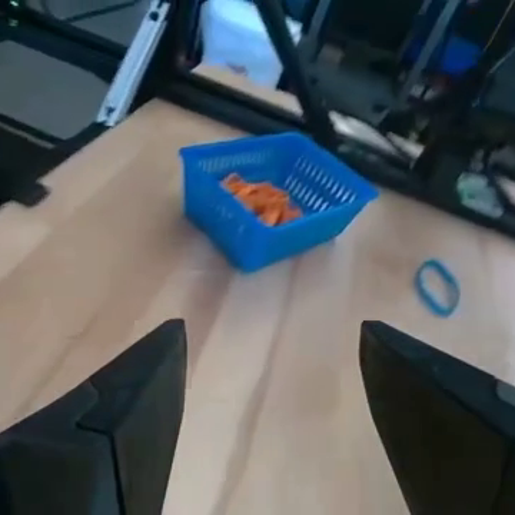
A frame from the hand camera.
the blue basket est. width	16.7 cm
